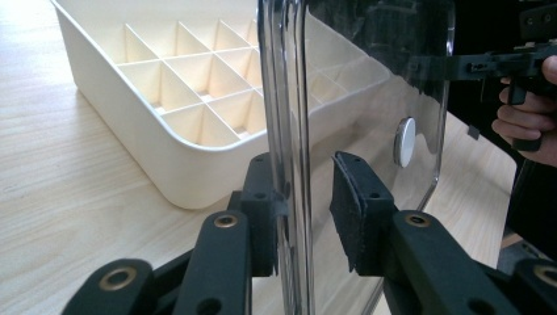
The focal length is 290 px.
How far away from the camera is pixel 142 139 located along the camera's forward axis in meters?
0.193

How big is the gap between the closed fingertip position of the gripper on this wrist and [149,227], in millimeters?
137

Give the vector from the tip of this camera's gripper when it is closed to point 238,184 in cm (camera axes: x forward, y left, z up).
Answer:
(11.3, 4.1, -1.4)

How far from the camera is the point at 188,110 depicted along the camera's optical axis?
0.220 metres

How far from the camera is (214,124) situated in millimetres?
230

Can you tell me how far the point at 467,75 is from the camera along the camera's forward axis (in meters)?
0.282

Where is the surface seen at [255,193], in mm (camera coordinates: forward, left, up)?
(79, 6, -10)

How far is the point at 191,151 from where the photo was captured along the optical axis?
0.160 m

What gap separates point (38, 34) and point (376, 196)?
374 mm

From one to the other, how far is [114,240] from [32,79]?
17.8 centimetres

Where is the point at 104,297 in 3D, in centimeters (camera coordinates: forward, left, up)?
(5.0, 3.1, -2.5)

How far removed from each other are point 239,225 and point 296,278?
0.099 feet

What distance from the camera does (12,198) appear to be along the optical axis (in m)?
0.180

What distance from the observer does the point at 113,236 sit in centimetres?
18.6

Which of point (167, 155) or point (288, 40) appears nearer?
point (288, 40)

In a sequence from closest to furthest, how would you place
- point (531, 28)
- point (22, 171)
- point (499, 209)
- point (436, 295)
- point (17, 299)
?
point (436, 295) → point (17, 299) → point (22, 171) → point (531, 28) → point (499, 209)

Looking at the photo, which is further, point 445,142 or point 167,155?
point 445,142

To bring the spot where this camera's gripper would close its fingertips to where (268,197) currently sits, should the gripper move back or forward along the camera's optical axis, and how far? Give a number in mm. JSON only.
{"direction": "back", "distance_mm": 36}

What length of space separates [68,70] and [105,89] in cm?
10.6

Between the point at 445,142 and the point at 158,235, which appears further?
the point at 445,142

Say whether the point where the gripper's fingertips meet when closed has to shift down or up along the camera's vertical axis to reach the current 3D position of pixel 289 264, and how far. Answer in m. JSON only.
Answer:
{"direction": "down", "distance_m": 0.024}

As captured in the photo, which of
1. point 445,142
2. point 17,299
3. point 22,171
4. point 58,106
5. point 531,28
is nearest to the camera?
point 17,299

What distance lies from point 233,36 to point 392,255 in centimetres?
32.9

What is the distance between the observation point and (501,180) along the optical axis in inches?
17.35

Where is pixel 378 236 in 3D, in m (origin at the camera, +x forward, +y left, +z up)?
(0.076, -0.027, -0.021)

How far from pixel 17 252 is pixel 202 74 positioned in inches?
8.18

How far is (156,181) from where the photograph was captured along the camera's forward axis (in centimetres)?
21.1
